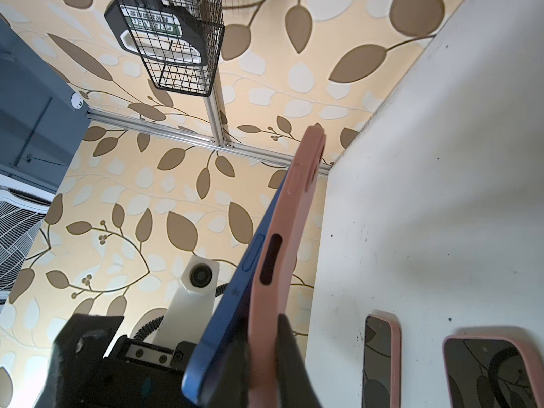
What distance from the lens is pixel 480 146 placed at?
0.242m

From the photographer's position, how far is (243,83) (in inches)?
22.56

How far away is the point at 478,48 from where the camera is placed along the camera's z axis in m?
0.270

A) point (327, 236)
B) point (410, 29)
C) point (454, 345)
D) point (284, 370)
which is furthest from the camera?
point (327, 236)

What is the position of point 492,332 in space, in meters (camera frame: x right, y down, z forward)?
(0.182, 0.099, 0.199)

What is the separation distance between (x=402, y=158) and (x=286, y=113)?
0.363 m

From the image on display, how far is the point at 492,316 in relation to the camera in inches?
7.93

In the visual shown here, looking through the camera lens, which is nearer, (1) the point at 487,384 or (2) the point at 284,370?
(2) the point at 284,370

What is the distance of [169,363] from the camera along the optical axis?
0.627ft

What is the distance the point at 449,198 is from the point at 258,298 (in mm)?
280

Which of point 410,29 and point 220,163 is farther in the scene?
point 220,163

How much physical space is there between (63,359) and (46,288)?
2.873ft

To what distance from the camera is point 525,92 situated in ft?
0.681

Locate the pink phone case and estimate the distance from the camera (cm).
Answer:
(271, 303), 8.3 cm

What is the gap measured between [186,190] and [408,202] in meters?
0.716

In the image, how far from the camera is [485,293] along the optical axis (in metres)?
0.210

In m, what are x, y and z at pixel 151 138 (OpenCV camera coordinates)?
(-0.475, -0.244, 0.873)

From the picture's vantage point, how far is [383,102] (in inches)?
19.69
